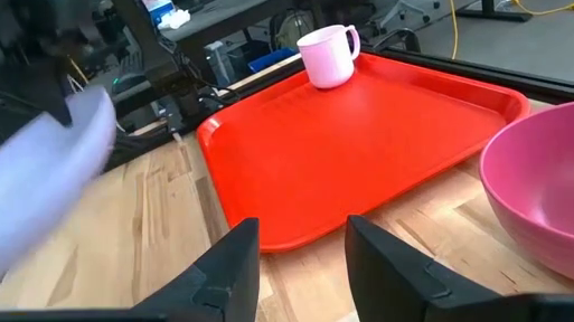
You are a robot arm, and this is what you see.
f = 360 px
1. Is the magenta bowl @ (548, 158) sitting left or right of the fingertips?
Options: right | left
right
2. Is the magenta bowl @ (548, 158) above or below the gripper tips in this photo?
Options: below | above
above
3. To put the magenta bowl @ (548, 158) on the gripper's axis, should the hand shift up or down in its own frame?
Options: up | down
down
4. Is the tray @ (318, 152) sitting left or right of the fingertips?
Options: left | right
right
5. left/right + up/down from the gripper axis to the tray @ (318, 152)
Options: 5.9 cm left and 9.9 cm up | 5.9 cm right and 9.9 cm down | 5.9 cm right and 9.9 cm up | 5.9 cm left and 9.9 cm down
5.9 cm right and 9.9 cm down
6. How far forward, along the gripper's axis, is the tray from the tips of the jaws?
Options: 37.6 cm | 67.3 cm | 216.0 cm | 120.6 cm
37.6 cm
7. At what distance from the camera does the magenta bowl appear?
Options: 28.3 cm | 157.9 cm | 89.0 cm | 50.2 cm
28.3 cm
